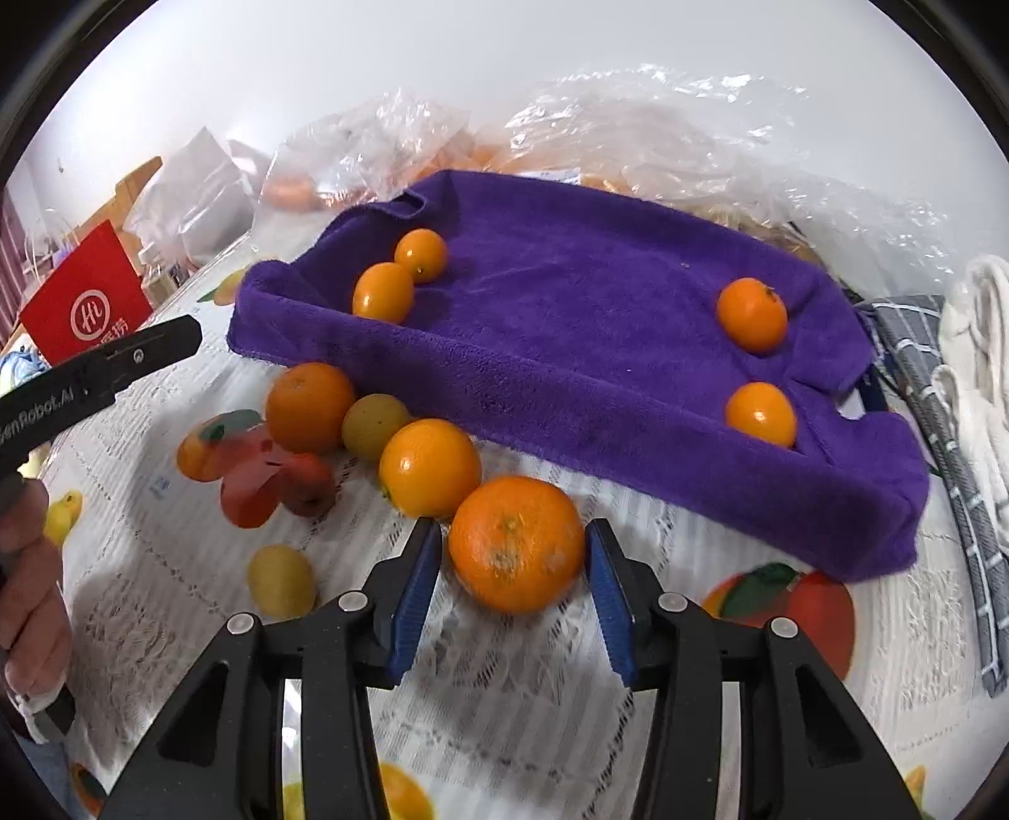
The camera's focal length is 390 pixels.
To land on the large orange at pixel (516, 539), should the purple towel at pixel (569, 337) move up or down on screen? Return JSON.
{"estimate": "down"}

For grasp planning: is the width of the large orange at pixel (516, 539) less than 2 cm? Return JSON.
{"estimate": false}

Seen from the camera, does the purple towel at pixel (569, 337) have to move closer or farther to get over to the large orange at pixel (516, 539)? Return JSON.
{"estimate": "closer"}

